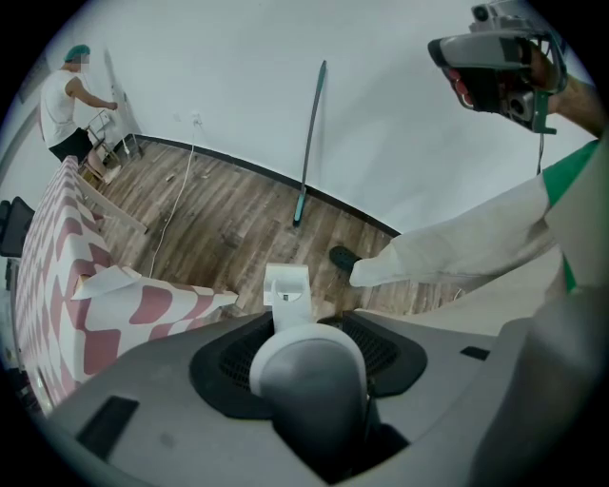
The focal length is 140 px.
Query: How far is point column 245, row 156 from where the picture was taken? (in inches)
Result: 35.2 inches
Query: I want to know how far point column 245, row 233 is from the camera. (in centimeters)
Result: 85.2 centimeters
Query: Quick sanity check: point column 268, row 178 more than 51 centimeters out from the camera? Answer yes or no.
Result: Yes
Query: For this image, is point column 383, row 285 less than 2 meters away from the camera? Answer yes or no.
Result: Yes
